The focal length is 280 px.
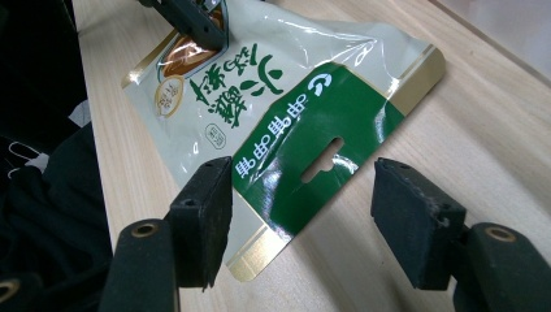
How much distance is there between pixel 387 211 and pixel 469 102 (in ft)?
0.203

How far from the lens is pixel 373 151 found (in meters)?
0.118

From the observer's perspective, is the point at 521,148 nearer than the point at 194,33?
Yes

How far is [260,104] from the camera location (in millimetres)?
144

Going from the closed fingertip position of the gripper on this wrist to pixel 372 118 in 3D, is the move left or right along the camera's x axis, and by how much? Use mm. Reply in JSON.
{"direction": "right", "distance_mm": 32}

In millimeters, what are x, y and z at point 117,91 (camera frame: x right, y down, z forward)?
(-126, -52, 225)

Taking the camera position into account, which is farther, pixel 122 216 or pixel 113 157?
pixel 113 157

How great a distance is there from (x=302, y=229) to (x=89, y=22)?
0.335 metres

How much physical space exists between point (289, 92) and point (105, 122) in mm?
157

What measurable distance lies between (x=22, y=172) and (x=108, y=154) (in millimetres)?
218

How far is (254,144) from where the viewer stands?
138 millimetres

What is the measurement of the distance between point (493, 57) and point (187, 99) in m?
0.150

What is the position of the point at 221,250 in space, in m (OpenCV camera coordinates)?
(-0.016, 0.028, 0.084)

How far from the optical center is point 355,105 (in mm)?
122

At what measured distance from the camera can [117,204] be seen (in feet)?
0.574

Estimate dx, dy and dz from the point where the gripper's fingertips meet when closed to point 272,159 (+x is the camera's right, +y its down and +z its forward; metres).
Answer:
(-0.010, -0.007, 0.019)

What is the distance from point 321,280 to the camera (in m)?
0.109

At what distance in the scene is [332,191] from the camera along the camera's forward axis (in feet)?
0.386

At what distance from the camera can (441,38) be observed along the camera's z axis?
124 mm

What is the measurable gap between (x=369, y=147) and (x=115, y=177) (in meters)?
0.161

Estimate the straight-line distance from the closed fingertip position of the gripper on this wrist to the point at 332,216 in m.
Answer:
0.022

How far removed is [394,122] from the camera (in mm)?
117

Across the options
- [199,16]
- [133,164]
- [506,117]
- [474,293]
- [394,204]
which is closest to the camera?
[474,293]

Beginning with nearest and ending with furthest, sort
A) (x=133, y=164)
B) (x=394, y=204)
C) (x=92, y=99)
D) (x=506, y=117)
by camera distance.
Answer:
(x=394, y=204)
(x=506, y=117)
(x=133, y=164)
(x=92, y=99)

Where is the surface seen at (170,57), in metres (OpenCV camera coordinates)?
(-0.067, -0.064, 0.180)

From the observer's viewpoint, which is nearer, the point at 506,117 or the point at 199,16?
the point at 506,117

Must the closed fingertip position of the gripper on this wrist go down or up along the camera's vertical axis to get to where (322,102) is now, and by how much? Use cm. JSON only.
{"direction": "up", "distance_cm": 3.3}
